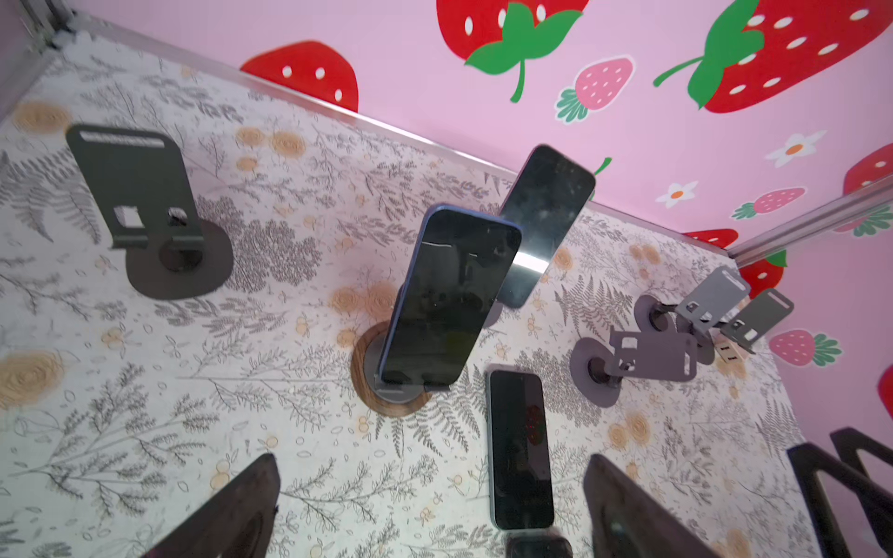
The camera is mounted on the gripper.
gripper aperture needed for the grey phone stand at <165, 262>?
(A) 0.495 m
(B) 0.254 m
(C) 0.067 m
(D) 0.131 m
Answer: (C) 0.067 m
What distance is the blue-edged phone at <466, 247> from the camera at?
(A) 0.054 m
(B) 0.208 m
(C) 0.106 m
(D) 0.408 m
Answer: (B) 0.208 m
